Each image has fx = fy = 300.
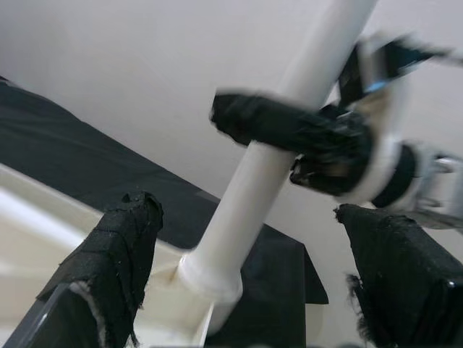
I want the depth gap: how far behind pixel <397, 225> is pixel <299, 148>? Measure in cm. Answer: 9.5 cm
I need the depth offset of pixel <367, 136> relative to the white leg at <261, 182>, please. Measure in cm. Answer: -3.0 cm
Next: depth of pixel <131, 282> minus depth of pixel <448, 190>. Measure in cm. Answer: -11.7 cm
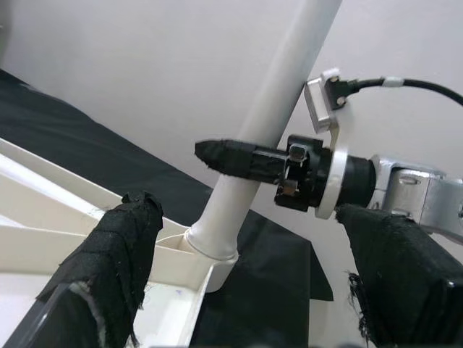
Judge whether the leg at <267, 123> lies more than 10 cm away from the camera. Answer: Yep
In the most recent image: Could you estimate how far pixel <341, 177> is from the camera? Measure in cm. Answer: 21.7 cm
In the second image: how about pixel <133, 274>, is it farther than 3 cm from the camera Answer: Yep
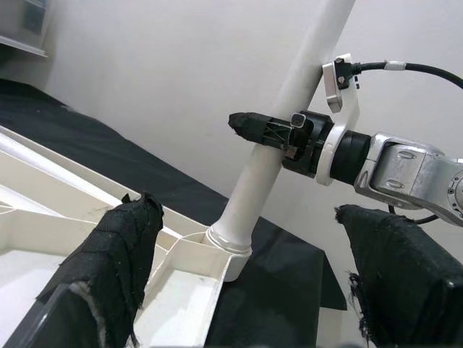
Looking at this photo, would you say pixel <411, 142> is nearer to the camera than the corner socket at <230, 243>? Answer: Yep
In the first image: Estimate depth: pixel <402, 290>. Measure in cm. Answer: 7.3 cm
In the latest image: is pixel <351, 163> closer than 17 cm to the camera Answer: Nope
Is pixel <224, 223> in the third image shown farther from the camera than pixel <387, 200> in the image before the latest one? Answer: Yep
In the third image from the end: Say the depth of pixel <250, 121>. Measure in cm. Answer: 16.3 cm
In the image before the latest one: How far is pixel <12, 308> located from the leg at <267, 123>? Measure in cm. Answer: 21.1 cm
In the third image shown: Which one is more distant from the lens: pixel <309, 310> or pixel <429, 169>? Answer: Pixel <309, 310>
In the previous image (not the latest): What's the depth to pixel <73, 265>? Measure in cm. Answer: 6.1 cm
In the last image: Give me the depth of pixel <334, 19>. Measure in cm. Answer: 29.8 cm
